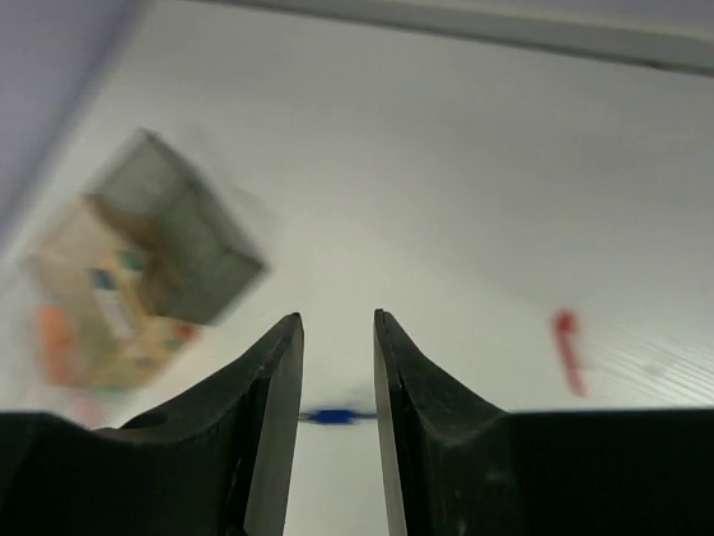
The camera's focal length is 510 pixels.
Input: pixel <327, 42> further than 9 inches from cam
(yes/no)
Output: Yes.
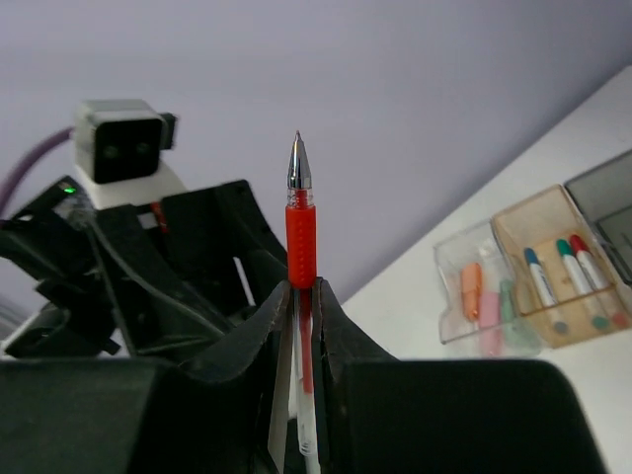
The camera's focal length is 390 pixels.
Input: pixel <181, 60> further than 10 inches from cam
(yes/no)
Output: Yes.
